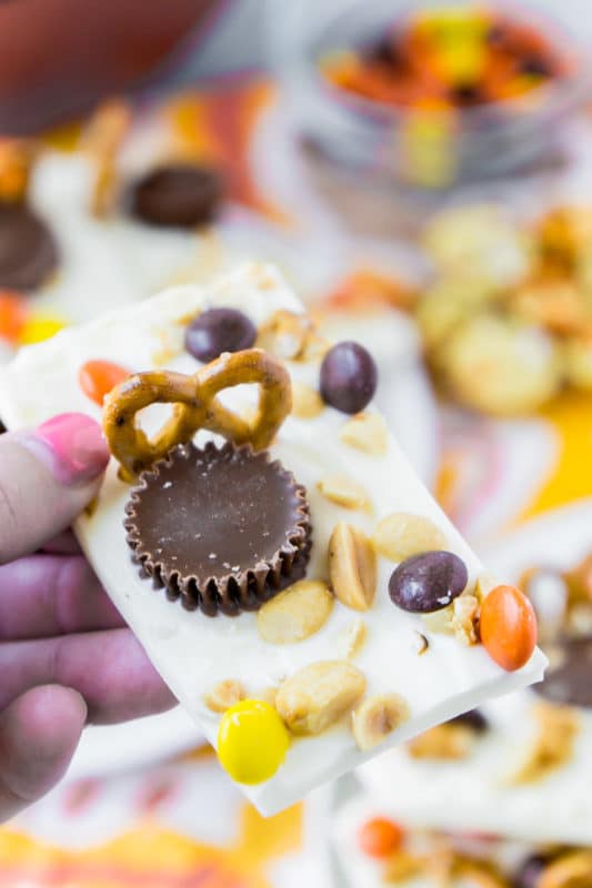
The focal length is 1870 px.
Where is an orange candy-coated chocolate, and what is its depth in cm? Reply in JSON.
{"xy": [508, 627], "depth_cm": 29.3}
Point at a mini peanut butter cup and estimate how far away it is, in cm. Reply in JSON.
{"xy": [220, 526], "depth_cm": 30.3}
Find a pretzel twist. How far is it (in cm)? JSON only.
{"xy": [194, 406], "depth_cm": 30.6}
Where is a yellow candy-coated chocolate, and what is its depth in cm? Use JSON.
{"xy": [252, 742], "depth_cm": 28.5}
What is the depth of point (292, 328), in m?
0.334
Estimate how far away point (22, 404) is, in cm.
32.6
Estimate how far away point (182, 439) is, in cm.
31.4
